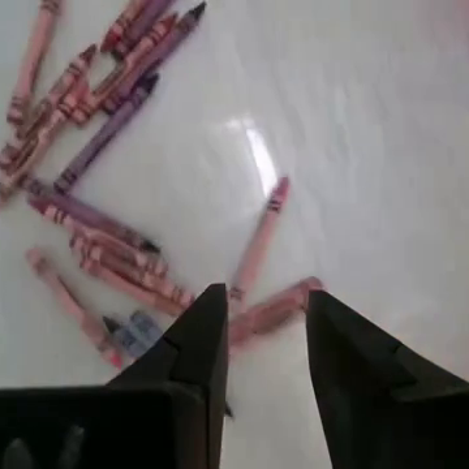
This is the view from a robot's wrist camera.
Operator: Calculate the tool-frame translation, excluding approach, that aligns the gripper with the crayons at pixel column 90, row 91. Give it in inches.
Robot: 3.6 in left, 1.9 in up.
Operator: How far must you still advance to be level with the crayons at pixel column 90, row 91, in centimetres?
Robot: 16.3 cm.
